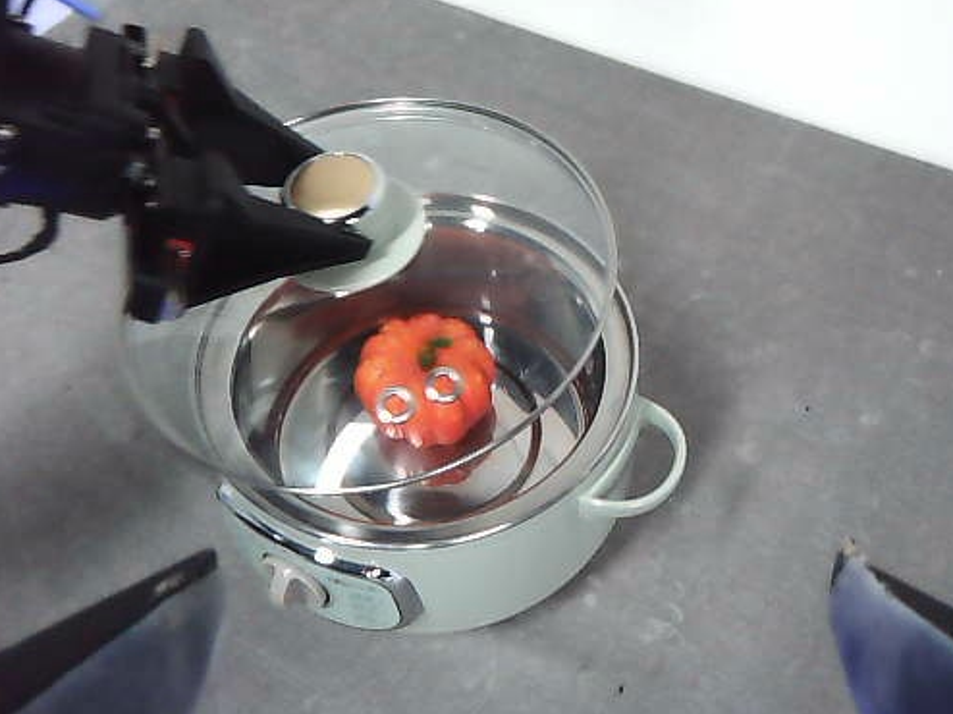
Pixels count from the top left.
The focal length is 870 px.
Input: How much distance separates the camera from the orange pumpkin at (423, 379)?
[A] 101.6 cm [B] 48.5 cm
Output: B
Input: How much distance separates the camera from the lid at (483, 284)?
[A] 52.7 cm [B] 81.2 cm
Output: A
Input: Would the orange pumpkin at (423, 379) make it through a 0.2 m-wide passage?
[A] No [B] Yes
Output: B
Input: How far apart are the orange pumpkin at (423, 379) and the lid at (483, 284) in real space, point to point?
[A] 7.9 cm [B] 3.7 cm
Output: A
